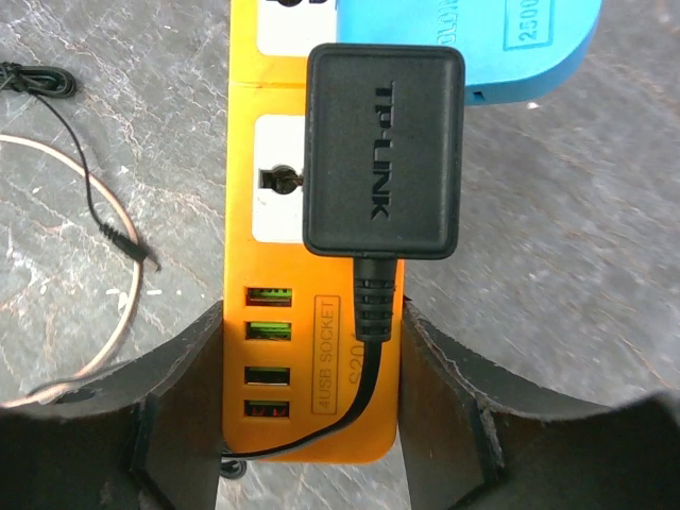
Operator: Which is nearer in depth, the spot at pixel (21,268) or the spot at pixel (298,220)?
1: the spot at pixel (298,220) 2: the spot at pixel (21,268)
Robot: 1
Operator: Answer this for the image: the spot at pixel (432,361) closer to the camera than the spot at pixel (126,354)?
1: Yes 2: No
Robot: 1
Operator: How far apart, point to point, are the spot at pixel (206,226) and the spot at pixel (266,121)?
1: 3.3 inches 2: 5.4 inches 3: 2.1 inches 4: 1.3 inches
Robot: 2
Operator: How far is the spot at pixel (658,253) from the spot at pixel (126,354)?
1: 11.6 inches 2: 18.6 inches
Robot: 1
